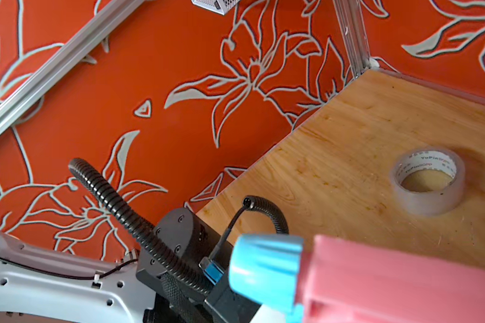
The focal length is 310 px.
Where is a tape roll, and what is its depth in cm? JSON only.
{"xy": [430, 203], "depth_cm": 45.3}
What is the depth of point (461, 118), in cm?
53.2
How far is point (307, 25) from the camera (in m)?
0.69
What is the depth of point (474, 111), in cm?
52.6
